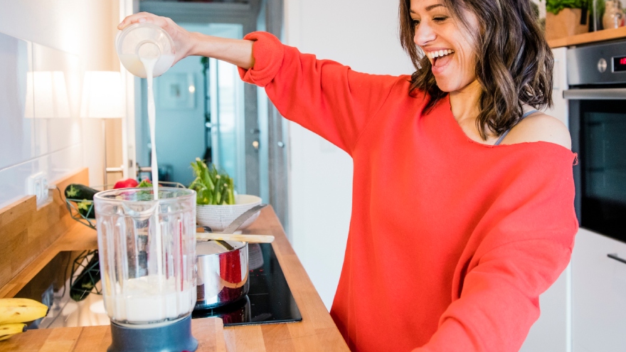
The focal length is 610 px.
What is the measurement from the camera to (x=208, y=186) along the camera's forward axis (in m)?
1.89

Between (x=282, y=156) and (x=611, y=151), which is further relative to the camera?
(x=282, y=156)

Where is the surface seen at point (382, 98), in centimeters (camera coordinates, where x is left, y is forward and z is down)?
(-15, 127, -16)

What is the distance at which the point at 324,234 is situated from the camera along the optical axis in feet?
10.9

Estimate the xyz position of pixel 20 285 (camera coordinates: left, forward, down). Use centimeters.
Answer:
(62, 135, 23)

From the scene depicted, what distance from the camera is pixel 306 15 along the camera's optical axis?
3187 millimetres

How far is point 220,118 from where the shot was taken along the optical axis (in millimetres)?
4921

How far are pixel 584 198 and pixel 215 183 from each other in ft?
4.28

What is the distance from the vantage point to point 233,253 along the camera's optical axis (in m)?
1.14

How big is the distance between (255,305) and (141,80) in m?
2.81

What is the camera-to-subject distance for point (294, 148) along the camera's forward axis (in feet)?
10.7

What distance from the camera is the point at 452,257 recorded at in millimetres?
1029

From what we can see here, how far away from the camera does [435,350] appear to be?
0.66 metres

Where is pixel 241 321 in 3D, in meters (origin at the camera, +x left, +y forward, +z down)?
(0.13, 1.11, 0.26)

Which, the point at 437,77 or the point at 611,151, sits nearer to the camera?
the point at 437,77

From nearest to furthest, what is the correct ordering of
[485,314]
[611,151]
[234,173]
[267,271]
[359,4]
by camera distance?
[485,314] < [267,271] < [611,151] < [359,4] < [234,173]

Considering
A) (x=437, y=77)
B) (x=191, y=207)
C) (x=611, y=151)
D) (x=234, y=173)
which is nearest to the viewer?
(x=191, y=207)

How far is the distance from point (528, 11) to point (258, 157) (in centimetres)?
283

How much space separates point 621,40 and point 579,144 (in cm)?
41

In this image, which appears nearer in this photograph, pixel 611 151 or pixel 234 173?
pixel 611 151

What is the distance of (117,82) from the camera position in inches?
82.7

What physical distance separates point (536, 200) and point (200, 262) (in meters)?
0.60

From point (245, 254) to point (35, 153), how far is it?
759mm
